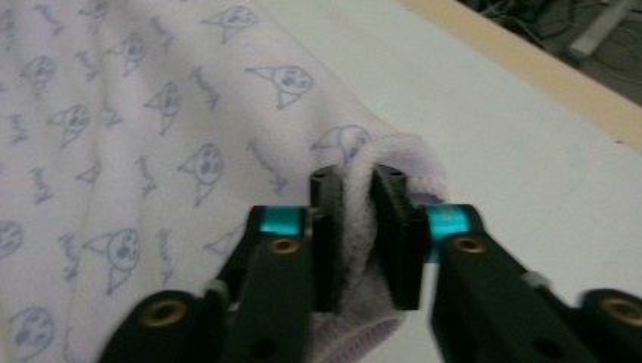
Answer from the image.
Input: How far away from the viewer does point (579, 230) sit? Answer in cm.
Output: 19.2 cm from the camera.
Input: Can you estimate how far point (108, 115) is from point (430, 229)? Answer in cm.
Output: About 20.9 cm apart.
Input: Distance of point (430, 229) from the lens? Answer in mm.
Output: Around 77 mm.
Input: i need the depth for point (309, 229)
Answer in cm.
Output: It's roughly 7.9 cm from the lens.
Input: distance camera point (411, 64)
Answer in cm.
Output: It's roughly 26.6 cm from the lens.
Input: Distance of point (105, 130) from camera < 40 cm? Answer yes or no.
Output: Yes
